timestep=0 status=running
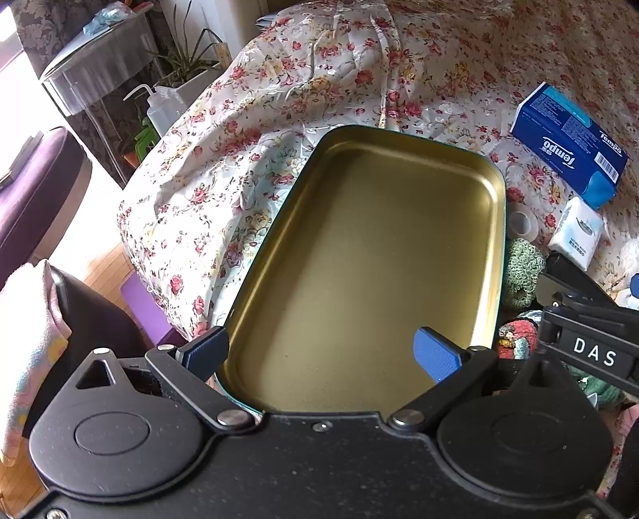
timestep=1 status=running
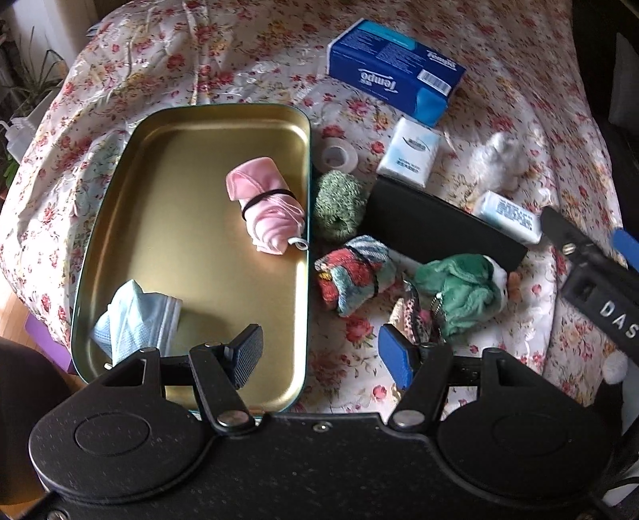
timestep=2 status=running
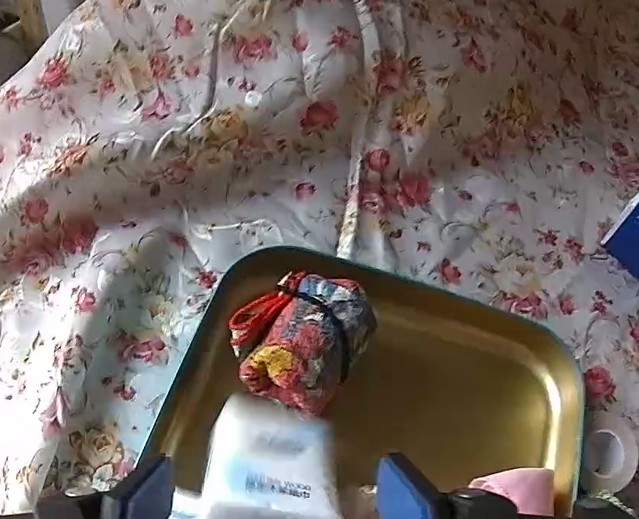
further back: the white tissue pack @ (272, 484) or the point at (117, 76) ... the point at (117, 76)
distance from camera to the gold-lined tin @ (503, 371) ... 302 mm
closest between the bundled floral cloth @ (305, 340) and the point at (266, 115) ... the bundled floral cloth @ (305, 340)
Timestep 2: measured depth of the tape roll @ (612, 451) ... 270 mm
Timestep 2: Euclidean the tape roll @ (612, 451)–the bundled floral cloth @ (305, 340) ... 184 mm
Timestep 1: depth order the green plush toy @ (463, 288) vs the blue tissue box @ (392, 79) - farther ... the blue tissue box
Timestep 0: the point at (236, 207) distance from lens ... 288 mm
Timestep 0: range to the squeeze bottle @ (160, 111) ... 497 mm
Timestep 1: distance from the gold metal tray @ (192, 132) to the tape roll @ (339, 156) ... 174 mm
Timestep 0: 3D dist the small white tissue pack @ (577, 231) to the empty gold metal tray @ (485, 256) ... 124 mm
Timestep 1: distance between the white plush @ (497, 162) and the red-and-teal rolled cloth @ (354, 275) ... 210 mm
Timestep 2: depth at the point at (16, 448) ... 235 mm
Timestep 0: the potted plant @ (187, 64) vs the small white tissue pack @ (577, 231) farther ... the potted plant
